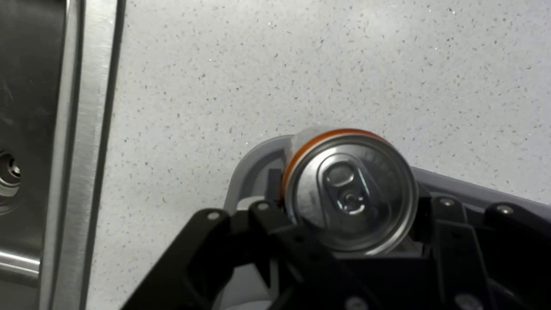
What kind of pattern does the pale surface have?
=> Small dark speckles
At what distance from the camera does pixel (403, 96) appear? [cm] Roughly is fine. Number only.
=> 27
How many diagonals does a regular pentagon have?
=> A regular pentagon has five diagonals.
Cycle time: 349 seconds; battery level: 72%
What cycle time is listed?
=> The cycle time listed is 349 seconds.
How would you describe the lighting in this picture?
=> The lighting is fairly dim and even, with soft reflections on the metal.
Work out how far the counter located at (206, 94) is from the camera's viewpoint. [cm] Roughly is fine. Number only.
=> 27
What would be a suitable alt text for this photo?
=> A robot gripper's black fingers around a drink can, seen from above, beside a metal sink.
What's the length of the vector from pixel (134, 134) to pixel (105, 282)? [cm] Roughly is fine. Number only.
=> 15
